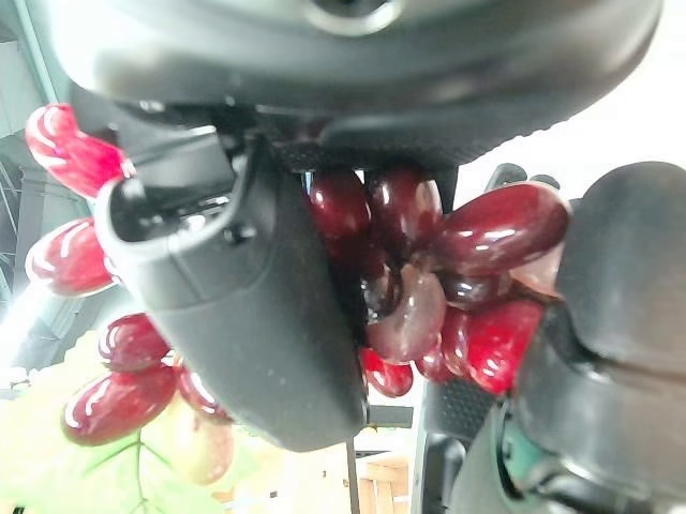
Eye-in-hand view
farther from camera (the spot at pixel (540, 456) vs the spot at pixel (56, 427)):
The spot at pixel (56, 427).
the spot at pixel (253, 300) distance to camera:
5.5 cm.
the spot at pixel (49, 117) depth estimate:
7.7 cm.
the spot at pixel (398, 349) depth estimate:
7.6 cm.
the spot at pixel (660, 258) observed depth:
4.4 cm.
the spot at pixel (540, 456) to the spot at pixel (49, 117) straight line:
13.6 cm.
